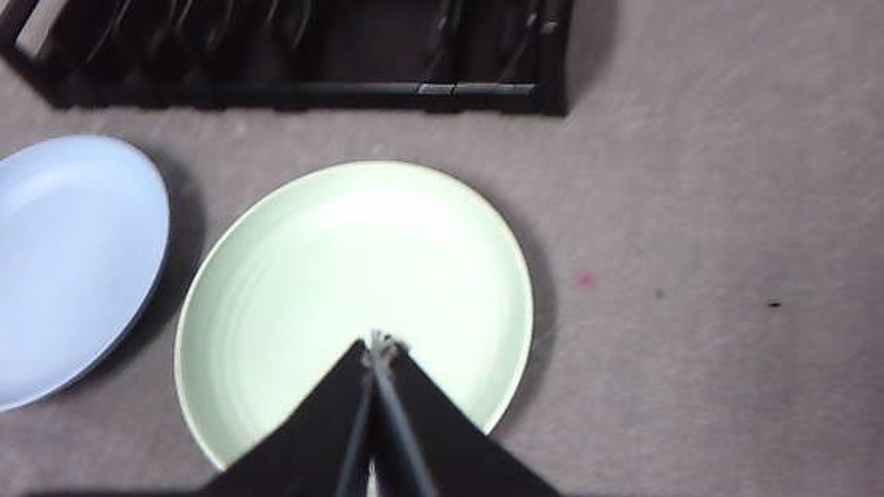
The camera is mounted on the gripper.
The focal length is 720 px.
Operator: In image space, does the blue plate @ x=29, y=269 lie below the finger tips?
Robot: Nope
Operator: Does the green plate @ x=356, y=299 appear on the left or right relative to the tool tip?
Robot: Left
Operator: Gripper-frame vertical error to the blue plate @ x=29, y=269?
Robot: Down by 143 mm
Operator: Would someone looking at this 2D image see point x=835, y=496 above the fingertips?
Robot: Nope
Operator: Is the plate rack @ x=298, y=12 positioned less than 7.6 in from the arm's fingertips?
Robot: Nope
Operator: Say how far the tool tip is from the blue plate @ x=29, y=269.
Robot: 440 mm
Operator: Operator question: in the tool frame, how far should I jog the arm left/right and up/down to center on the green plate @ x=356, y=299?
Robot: Left by 15 mm / down by 128 mm
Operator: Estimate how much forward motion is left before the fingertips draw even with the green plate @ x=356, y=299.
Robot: 264 mm
